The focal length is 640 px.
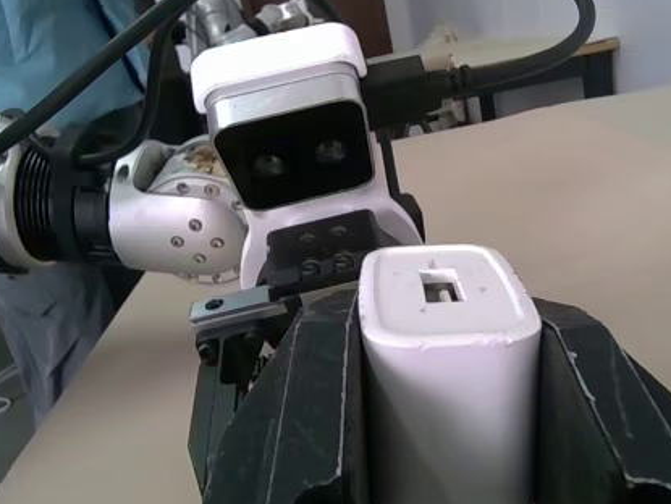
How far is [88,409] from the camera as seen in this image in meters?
0.334

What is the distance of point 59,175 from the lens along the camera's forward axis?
0.974ft

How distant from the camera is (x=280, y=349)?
0.075 m

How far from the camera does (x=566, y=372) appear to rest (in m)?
0.068

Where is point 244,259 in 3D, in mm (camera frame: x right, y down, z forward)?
(-30, 2, 220)

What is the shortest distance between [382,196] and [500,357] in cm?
13.6

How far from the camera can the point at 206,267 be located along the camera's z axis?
1.002ft

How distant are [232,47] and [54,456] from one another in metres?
0.216

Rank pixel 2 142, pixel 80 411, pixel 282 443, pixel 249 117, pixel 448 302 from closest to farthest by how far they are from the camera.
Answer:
pixel 282 443 < pixel 448 302 < pixel 249 117 < pixel 2 142 < pixel 80 411

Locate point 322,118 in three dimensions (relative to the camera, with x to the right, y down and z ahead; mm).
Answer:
(-3, -37, 178)

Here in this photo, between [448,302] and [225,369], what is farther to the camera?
[225,369]

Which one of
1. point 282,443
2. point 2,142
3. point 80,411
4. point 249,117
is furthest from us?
point 80,411

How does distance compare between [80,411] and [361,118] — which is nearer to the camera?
[361,118]

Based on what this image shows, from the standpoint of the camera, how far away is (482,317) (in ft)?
0.253

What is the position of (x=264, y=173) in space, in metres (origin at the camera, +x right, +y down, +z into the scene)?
(-0.020, -0.023, 0.188)

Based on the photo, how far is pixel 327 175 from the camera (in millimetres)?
194

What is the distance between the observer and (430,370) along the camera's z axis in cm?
7.3

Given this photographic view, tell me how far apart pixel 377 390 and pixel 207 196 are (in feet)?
0.746

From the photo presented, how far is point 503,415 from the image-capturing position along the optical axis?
0.075m

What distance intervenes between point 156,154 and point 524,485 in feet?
0.862

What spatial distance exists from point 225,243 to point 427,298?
219mm
